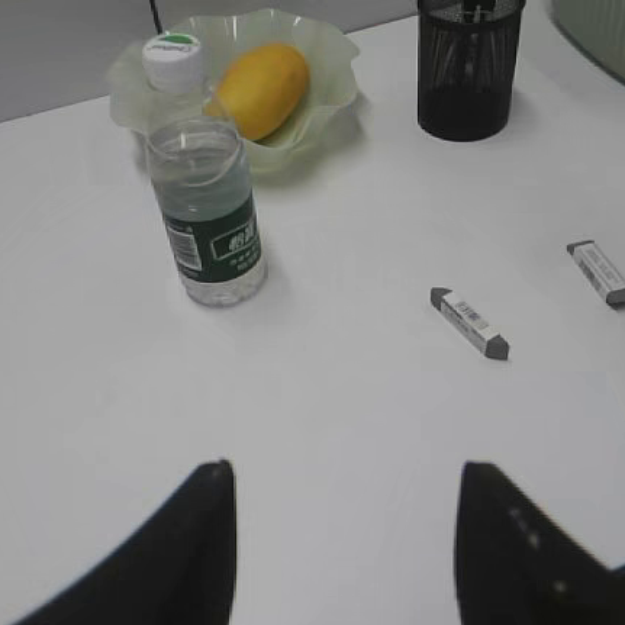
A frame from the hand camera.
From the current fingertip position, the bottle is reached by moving 7.9 centimeters to the left, 1.7 centimeters up and 31.3 centimeters forward.
